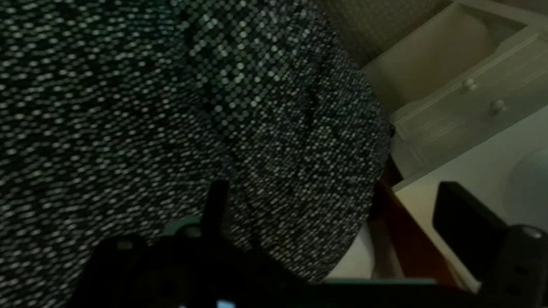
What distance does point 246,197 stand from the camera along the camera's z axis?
1.687 ft

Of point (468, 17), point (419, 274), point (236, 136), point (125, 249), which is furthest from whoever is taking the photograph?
point (468, 17)

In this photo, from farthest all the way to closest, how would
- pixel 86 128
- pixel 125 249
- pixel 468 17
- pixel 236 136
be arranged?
pixel 468 17, pixel 236 136, pixel 86 128, pixel 125 249

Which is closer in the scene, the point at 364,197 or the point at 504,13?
the point at 364,197

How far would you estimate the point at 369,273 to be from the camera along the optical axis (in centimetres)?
65.7

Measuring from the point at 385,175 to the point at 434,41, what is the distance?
1.870 feet

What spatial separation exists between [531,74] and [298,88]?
377 millimetres

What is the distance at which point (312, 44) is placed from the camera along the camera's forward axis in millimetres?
570

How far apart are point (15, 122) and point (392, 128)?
2.050 ft

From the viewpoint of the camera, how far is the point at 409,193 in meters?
0.592

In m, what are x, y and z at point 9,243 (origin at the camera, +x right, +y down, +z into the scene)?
(-0.214, 0.073, 0.300)

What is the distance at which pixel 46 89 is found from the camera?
311 millimetres

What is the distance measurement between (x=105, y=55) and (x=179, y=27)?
0.450ft

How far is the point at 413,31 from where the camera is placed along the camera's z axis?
3.581ft

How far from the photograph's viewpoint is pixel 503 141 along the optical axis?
1.775 feet

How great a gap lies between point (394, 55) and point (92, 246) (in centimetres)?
99.1

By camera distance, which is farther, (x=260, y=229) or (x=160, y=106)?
(x=260, y=229)

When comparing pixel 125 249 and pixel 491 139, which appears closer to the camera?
pixel 125 249

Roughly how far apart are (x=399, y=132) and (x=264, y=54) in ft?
1.121

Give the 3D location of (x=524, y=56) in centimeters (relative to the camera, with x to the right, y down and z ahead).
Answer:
(42.3, -16.5, 66.2)

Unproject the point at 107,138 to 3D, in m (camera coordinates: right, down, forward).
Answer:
(-0.155, -0.014, 0.350)

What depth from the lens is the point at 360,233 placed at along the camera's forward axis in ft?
2.076

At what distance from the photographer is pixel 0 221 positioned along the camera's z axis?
29.6 centimetres
